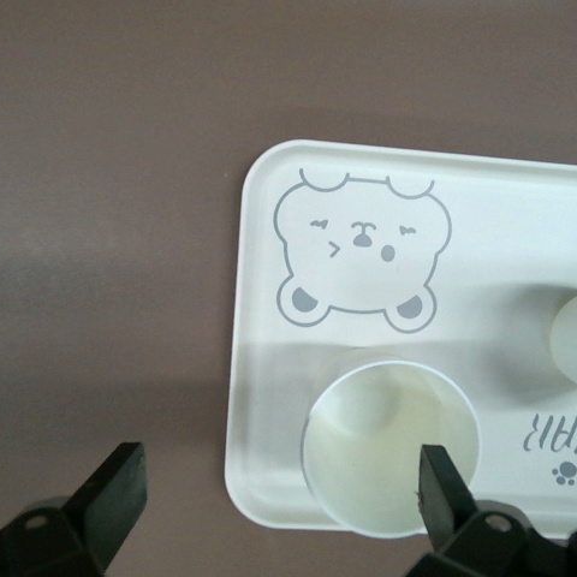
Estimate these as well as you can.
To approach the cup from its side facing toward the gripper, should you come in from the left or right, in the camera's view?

left

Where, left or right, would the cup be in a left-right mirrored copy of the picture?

left

